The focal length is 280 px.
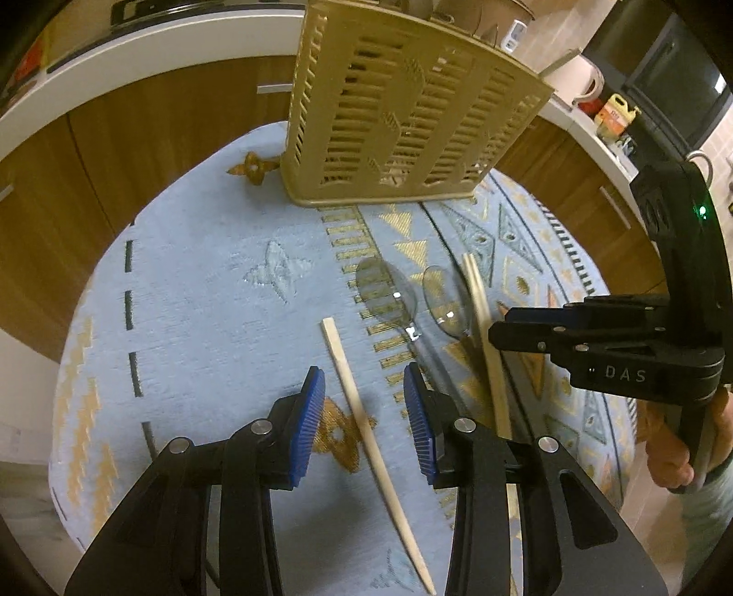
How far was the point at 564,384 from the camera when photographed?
0.20m

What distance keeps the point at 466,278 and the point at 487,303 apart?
0.03m

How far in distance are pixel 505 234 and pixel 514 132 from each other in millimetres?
104

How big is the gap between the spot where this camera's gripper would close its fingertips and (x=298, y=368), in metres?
0.04

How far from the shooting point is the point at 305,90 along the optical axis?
0.400ft

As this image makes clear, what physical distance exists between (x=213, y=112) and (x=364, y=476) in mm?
371

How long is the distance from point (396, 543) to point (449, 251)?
0.685 ft

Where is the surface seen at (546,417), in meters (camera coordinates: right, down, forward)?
(0.145, 0.091, 0.179)

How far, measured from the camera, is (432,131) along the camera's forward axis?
15.7cm

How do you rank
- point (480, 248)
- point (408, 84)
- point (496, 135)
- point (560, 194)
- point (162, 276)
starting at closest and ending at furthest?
point (408, 84) < point (162, 276) < point (496, 135) < point (480, 248) < point (560, 194)

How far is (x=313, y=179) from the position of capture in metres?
0.17

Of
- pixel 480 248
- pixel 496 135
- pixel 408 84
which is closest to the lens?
pixel 408 84

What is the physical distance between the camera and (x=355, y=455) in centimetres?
13.6

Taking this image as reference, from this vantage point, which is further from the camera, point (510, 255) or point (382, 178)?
point (510, 255)

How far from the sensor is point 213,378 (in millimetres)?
132

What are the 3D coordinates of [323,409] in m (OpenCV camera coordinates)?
(-0.023, 0.057, 0.142)

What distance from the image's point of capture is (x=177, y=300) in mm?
141

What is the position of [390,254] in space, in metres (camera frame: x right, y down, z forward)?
(0.017, -0.034, 0.196)

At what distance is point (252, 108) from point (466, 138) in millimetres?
249

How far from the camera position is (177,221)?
16.0 centimetres

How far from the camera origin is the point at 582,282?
26.9 cm

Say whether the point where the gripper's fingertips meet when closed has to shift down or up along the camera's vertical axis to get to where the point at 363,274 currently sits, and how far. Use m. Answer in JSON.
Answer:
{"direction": "up", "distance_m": 0.054}

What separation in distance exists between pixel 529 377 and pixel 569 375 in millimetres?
61

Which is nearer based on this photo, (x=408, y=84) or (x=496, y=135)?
(x=408, y=84)

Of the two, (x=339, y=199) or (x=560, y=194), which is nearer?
(x=339, y=199)

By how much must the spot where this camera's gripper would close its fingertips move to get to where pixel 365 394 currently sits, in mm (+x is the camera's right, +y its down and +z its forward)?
(0, 16, 21)

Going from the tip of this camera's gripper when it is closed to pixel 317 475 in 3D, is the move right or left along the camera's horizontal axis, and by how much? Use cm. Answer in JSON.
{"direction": "left", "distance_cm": 2.5}
